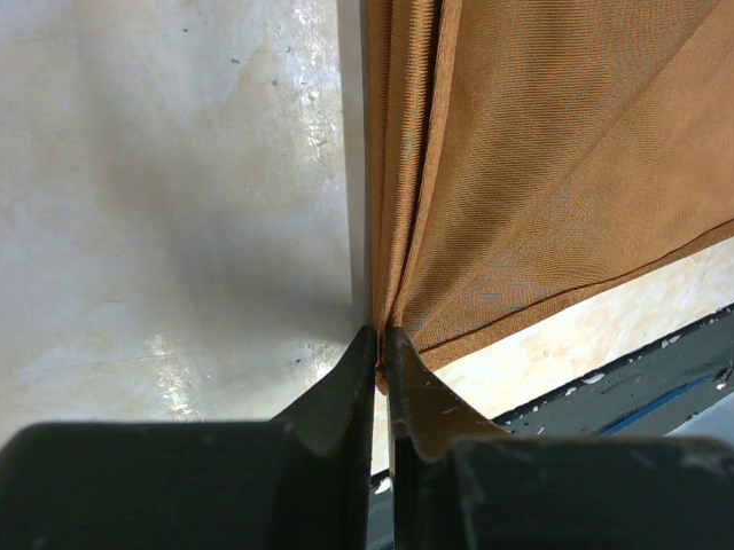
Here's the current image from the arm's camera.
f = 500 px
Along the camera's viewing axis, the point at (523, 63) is 12.2 centimetres out.
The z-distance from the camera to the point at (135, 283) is 10.7 centimetres.
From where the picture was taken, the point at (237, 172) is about 10.5 centimetres away.
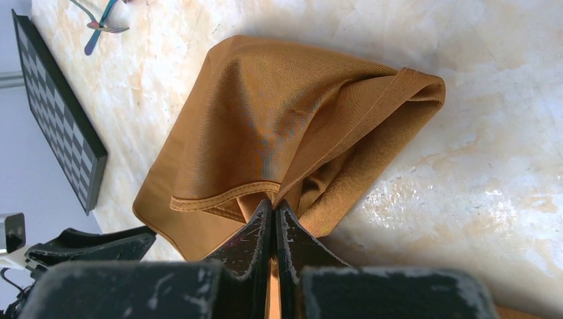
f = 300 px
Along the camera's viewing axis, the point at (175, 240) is 39.0 centimetres out.
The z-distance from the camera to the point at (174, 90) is 29.4 centimetres.
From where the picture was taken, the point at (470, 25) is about 12.2 centimetres away.
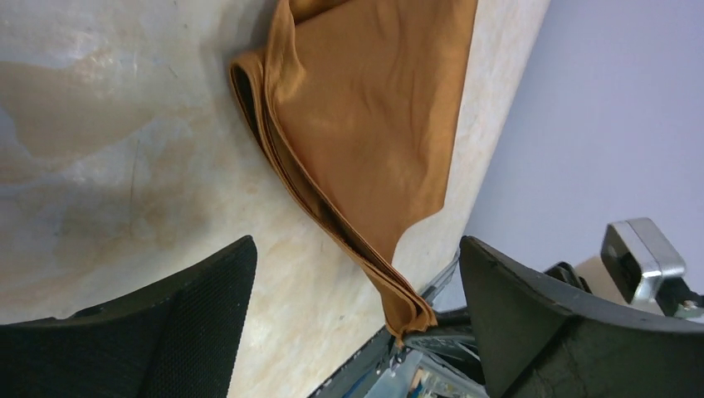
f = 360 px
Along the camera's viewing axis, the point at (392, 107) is 24.7 centimetres out.
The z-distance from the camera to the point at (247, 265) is 13.6 centimetres.
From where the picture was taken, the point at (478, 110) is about 50.7 centimetres away.
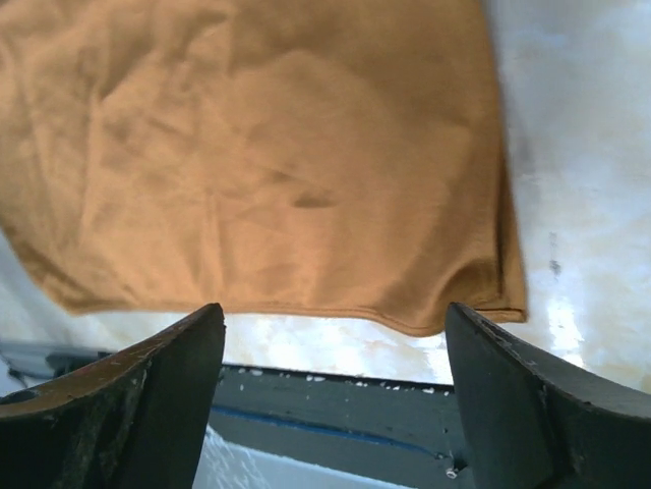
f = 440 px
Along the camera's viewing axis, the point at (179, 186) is 28.9 centimetres out.
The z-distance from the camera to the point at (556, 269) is 19.4 centimetres.
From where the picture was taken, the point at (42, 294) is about 51.9 centimetres away.
